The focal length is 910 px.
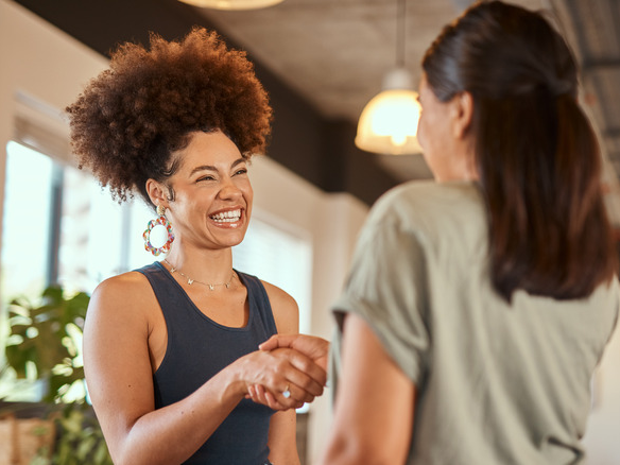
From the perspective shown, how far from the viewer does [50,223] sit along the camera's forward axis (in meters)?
4.49

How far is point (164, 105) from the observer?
5.91ft

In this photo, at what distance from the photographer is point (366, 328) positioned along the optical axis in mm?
972

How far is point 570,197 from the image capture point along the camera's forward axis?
104 centimetres

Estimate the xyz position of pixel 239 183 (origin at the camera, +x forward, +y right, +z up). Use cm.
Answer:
(178, -14, 10)

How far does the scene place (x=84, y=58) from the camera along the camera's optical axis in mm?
4373

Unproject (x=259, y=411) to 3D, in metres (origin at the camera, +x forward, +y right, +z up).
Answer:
(1.68, -0.09, -0.33)

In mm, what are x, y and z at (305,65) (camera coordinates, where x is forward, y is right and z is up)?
(6363, -33, 1166)

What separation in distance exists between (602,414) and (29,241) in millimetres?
10045

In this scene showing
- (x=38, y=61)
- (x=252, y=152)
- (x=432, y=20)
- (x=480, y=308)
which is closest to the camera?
(x=480, y=308)

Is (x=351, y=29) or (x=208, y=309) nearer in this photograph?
(x=208, y=309)

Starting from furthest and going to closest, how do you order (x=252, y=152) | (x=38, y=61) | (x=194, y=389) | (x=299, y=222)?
(x=299, y=222)
(x=38, y=61)
(x=252, y=152)
(x=194, y=389)

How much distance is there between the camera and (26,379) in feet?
12.5

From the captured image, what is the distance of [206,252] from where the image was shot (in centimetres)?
177

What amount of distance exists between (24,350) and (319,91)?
3.99 metres

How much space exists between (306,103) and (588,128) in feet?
20.3

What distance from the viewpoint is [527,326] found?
1.03 metres

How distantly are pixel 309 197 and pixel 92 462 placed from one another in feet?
14.2

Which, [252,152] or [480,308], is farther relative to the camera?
[252,152]

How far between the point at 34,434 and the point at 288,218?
12.9ft

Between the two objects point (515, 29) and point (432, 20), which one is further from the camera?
point (432, 20)

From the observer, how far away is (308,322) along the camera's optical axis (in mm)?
7449

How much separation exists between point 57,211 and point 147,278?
304 centimetres
